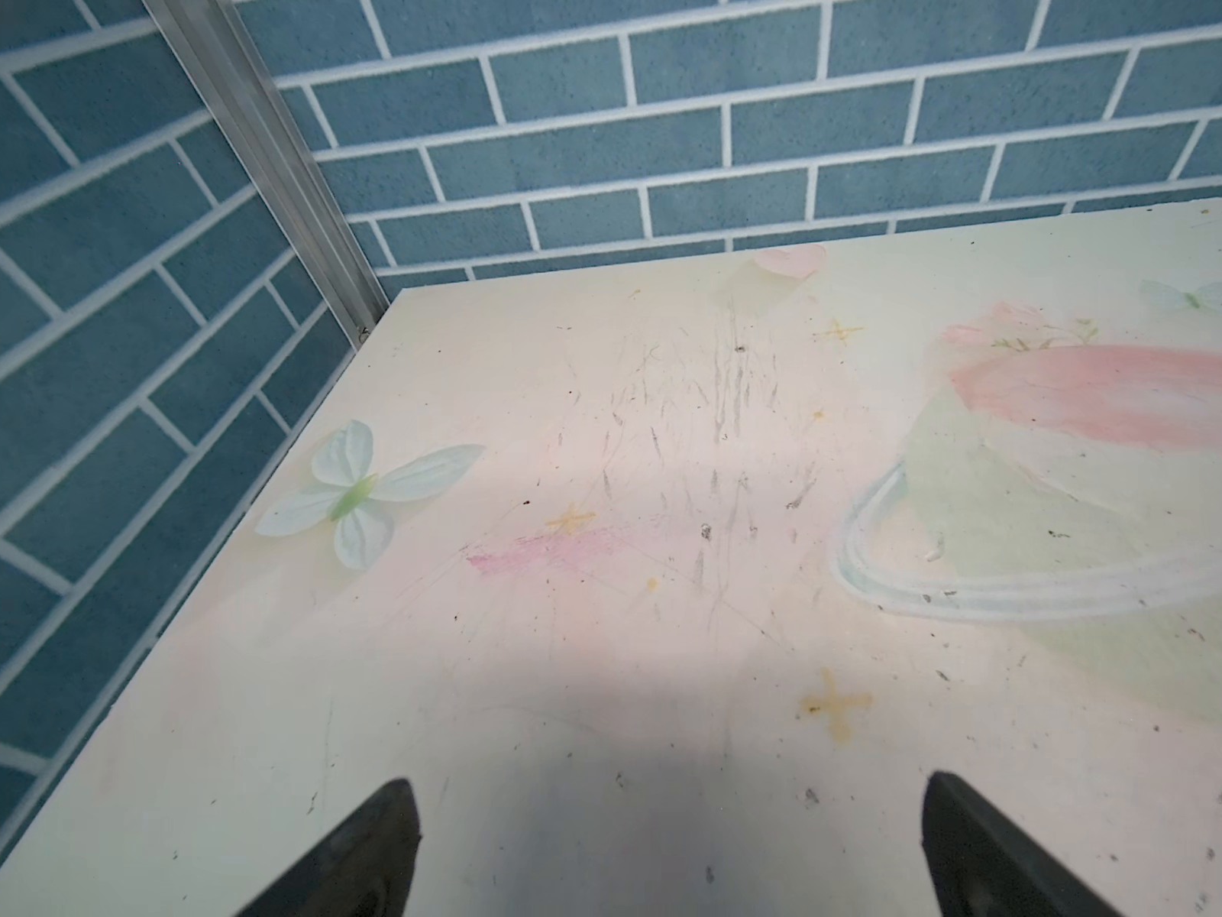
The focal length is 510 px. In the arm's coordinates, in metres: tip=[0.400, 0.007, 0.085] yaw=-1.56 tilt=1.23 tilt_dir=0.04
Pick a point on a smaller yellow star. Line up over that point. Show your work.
Smaller yellow star: at (571, 520)
Going straight down, the gripper lands at: (688, 883)
Offset right in the image: about -0.051 m
Offset up in the image: about 0.137 m
Image right, in the arm's axes = (cos(yaw), sin(yaw)) = (cos(-1.56), sin(-1.56)) = (0.011, -1.000)
Image up, in the arm's axes = (-sin(yaw), cos(yaw)) = (1.000, 0.011)
Move = offset right * image right + offset up * image up = -0.051 * (0.011, -1.000) + 0.137 * (1.000, 0.011) = (0.136, 0.053) m
Goal = tip + move = (0.400, 0.007) + (0.136, 0.053) = (0.536, 0.060) m
Distance to move = sqrt(0.136^2 + 0.053^2) = 0.146 m
Lined up before the move (within 0.02 m)? 0.146 >= 0.02, so no
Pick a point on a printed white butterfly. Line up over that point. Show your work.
Printed white butterfly: at (347, 498)
Going straight down, the gripper lands at: (688, 883)
Offset right in the image: about -0.178 m
Offset up in the image: about 0.168 m
Image right, in the arm's axes = (cos(yaw), sin(yaw)) = (cos(-1.56), sin(-1.56)) = (0.011, -1.000)
Image up, in the arm's axes = (-sin(yaw), cos(yaw)) = (1.000, 0.011)
Move = offset right * image right + offset up * image up = -0.178 * (0.011, -1.000) + 0.168 * (1.000, 0.011) = (0.166, 0.180) m
Goal = tip + move = (0.400, 0.007) + (0.166, 0.180) = (0.566, 0.187) m
Distance to move = sqrt(0.166^2 + 0.180^2) = 0.245 m
Lined up before the move (within 0.02 m)? 0.245 >= 0.02, so no
